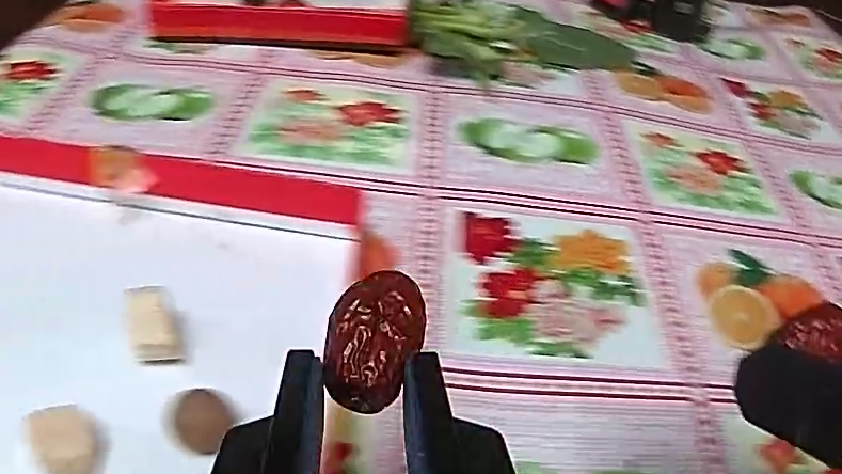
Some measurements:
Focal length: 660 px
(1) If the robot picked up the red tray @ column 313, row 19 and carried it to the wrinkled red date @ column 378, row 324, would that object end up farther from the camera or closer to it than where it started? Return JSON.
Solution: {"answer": "closer"}
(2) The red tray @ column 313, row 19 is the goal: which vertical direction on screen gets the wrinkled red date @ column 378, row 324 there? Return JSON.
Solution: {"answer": "up"}
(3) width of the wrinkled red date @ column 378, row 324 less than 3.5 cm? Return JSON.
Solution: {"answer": true}
